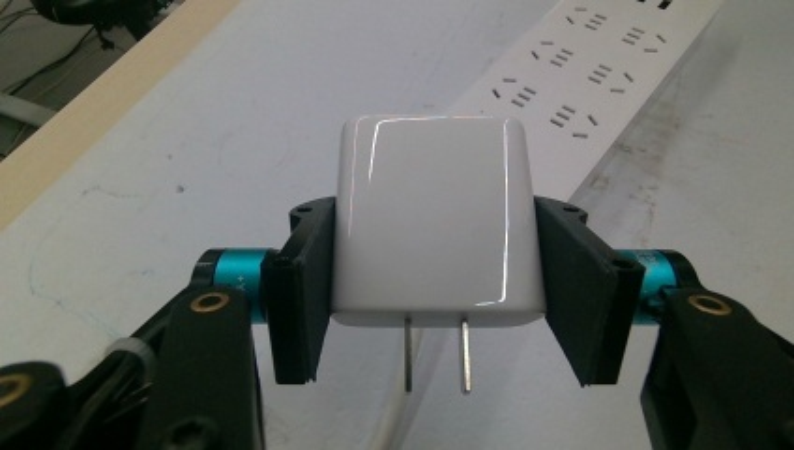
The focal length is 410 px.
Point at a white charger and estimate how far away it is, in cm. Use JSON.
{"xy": [437, 250], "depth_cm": 9.3}
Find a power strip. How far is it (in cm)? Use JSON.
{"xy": [573, 79], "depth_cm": 23.9}
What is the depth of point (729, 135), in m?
0.244
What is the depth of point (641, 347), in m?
0.190
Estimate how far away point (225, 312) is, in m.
0.067
